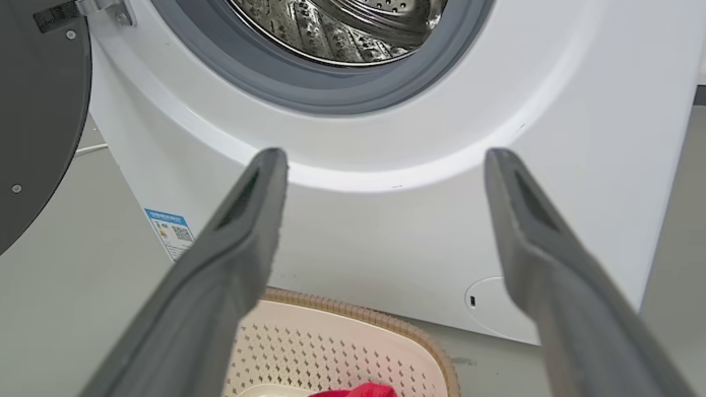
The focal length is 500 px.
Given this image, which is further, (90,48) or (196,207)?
(196,207)

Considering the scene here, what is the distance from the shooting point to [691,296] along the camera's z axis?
2.042 feet

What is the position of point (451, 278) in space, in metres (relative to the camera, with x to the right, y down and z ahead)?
(0.106, 0.085, 0.553)

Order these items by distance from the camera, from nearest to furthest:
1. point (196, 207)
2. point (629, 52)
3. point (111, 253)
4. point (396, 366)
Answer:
point (629, 52)
point (396, 366)
point (196, 207)
point (111, 253)

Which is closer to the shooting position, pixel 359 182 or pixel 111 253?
pixel 359 182

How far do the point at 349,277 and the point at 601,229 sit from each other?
297 millimetres

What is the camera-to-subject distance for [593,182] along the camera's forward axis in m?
0.403

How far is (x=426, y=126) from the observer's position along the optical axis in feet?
1.474

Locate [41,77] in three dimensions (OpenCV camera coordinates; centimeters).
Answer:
(-28.3, -11.0, 45.2)

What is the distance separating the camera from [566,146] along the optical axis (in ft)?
1.277

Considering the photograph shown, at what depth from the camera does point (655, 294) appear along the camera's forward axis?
2.073ft

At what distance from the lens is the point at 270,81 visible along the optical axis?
0.491m

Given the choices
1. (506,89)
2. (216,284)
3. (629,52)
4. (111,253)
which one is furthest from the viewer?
(111,253)

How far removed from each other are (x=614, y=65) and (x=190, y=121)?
42.1 centimetres

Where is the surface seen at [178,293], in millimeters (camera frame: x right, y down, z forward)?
(-26, 14, 79)

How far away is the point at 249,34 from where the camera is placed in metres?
0.533

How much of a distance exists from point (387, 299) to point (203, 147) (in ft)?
0.913

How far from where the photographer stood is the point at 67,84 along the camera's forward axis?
47.2 centimetres

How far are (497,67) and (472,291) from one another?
0.265 m

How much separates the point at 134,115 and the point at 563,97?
0.453 m

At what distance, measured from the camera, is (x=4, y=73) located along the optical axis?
0.427 meters

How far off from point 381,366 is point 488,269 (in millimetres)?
147

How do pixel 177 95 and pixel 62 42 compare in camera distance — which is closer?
pixel 62 42
